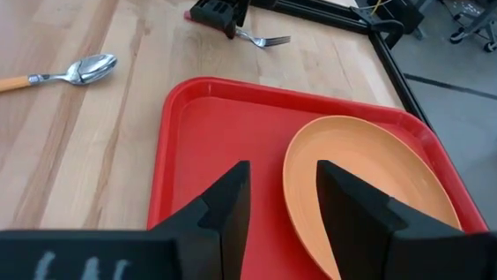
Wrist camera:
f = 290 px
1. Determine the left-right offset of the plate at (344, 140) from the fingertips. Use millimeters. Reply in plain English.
Just about 117 mm to the right.
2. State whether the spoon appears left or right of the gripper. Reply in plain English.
Left, I think.
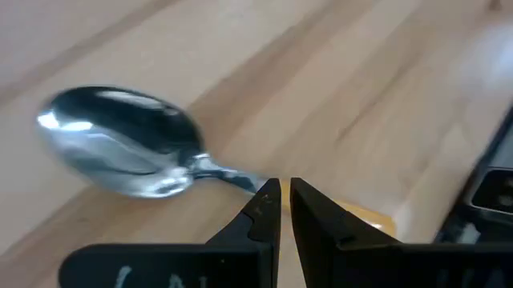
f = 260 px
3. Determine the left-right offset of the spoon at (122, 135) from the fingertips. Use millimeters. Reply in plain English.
Just about 66 mm to the left.
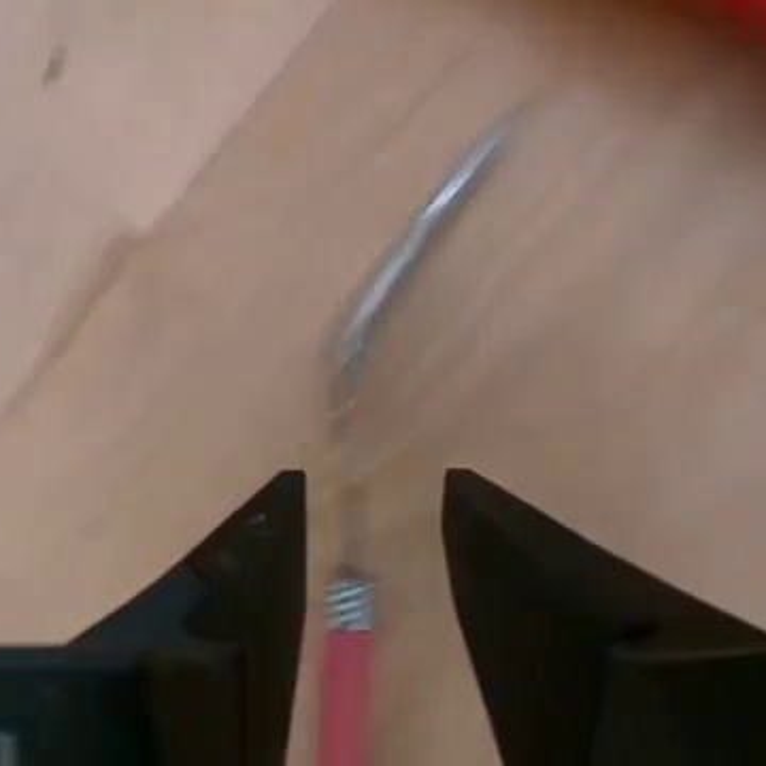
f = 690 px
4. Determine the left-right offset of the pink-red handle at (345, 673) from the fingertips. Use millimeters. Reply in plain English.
Just about 3 mm to the left.
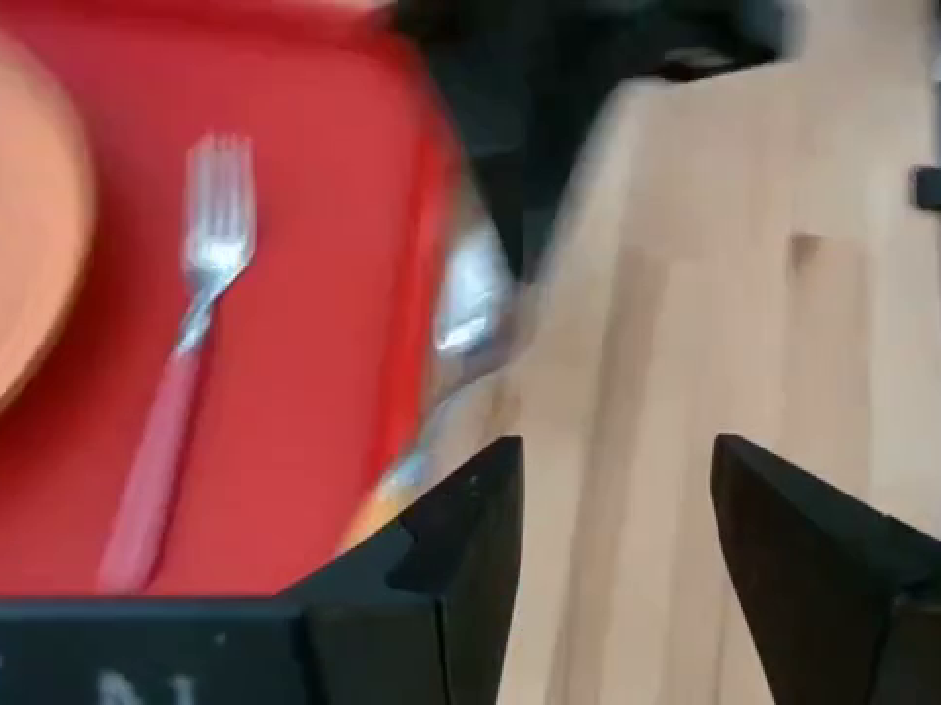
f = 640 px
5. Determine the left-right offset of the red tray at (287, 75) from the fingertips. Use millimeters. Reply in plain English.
Just about 156 mm to the left.
